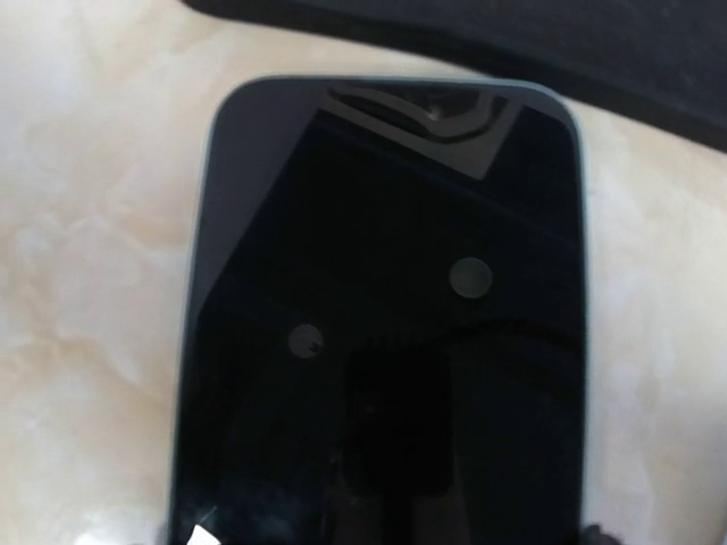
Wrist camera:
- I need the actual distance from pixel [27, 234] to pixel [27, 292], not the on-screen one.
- 12 mm
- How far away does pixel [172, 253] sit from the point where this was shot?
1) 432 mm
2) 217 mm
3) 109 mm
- 3
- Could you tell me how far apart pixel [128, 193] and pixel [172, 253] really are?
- 16 mm
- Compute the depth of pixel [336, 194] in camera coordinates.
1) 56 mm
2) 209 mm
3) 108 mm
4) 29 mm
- 3
